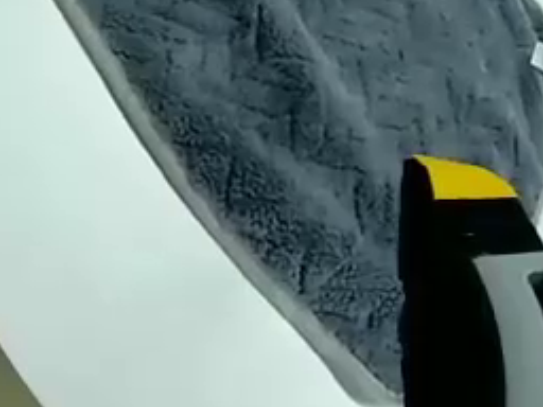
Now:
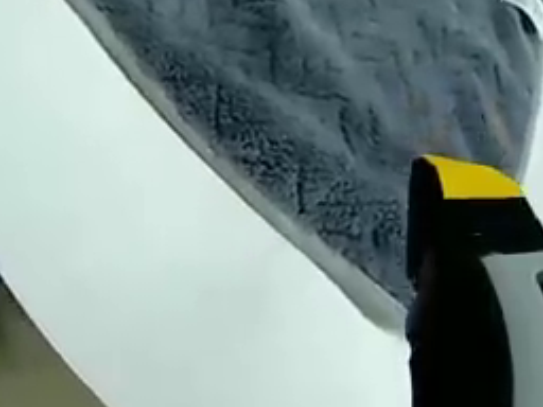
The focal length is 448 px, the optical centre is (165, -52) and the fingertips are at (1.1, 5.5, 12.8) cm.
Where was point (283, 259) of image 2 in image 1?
[273, 329]
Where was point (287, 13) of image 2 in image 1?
[314, 75]
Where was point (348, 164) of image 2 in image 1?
[355, 244]
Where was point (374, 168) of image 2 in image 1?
[380, 246]
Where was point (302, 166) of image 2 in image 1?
[308, 249]
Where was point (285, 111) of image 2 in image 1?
[299, 186]
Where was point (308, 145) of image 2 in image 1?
[318, 226]
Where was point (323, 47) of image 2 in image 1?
[348, 114]
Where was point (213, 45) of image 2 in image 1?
[232, 103]
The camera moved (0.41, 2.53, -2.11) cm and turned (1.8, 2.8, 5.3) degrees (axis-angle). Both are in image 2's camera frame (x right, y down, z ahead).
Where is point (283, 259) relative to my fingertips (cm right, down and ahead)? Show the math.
Match in image 1: (273, 329)
Lens distortion: too large to triangulate
Depth by eye ~ 13.5 cm
Right of the camera ~ 4.5 cm
Down from the camera ~ 11.8 cm
Offset = (right, down, depth) - fingertips = (4.5, 11.8, 13.5) - (1.1, 5.5, 12.8) = (3.4, 6.3, 0.7) cm
Would the fingertips close on that exact spot? no
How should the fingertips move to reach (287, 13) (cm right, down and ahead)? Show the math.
Match in image 1: (314, 75)
Lens distortion: large, but it mostly cancels out here
Corrected for the turn = (314, 75) rotated by (-1.8, -2.8, -5.3) degrees = (303, 75)
Disparity in y = 75 - 13 = 62 px
Pixels from centre = 75 - (-52) = 127 px
Depth = (focal length * move down - pixels from centre * move ahead) / disparity = (448 * 2.53 - 127 * (-2.11)) / 62 = (1133.44 - (-267.97)) / 62 = 1401.41 / 62 = 22.6 cm
Right of the camera ~ 6.4 cm
Down from the camera ~ 3.4 cm
Offset = (right, down, depth) - fingertips = (6.4, 3.4, 22.6) - (1.1, 5.5, 12.8) = (5.3, -2.1, 9.8) cm
Would the fingertips close on that exact spot? no
